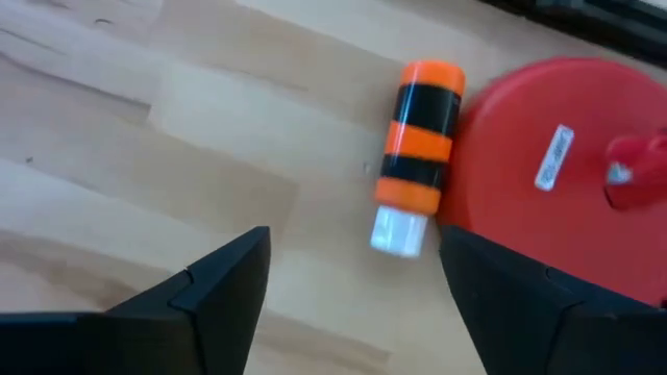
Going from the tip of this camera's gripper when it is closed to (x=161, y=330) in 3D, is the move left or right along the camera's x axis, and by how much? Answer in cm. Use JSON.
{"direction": "left", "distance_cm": 3.5}

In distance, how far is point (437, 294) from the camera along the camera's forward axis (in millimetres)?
198

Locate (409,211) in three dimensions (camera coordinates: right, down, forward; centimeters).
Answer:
(3.9, 1.4, 17.0)

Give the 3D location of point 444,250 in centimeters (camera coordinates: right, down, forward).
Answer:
(3.5, 2.0, 10.5)

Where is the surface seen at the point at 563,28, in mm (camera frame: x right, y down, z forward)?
(137, -92, 198)

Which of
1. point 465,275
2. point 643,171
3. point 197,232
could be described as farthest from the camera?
point 197,232

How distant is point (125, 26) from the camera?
19.7cm

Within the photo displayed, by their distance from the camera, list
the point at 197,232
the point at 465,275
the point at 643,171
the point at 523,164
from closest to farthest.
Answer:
the point at 465,275, the point at 643,171, the point at 523,164, the point at 197,232

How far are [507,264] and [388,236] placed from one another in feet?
0.318

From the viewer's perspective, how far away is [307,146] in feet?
0.650

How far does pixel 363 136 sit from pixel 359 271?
0.257ft

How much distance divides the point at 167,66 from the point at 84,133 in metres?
0.062

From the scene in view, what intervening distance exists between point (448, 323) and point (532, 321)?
144 millimetres

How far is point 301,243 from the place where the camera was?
0.645 ft

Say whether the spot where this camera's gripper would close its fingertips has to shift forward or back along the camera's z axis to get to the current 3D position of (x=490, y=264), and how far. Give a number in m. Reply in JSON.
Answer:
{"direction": "back", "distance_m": 0.029}

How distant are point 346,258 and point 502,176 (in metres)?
0.095

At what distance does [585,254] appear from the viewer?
0.569ft

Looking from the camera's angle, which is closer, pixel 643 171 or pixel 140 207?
pixel 643 171

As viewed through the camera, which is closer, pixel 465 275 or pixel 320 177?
pixel 465 275

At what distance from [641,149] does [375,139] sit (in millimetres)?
127

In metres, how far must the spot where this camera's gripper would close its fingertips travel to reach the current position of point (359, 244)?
0.090

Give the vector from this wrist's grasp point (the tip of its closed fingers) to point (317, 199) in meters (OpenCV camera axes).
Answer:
(-0.019, -0.010, 0.088)

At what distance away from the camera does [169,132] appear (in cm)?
19.6

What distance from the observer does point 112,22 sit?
0.197 meters

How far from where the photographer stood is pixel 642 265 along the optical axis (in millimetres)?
174

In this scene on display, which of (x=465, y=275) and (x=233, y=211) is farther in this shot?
(x=233, y=211)

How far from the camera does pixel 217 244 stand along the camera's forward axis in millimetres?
196
